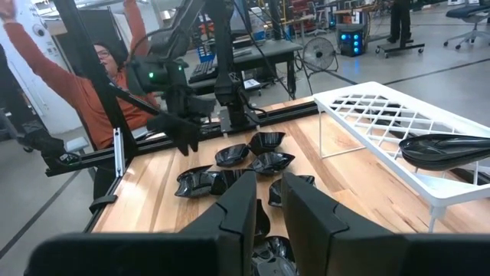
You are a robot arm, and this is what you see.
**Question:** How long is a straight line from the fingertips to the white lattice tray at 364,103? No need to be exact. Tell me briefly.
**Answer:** Estimated at 40 centimeters.

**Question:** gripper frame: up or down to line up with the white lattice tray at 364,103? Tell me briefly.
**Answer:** It's down in the gripper's frame.

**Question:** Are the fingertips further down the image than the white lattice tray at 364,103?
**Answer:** Yes.

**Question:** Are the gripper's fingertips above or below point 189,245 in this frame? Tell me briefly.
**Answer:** In the frame, the gripper's fingertips are above point 189,245.

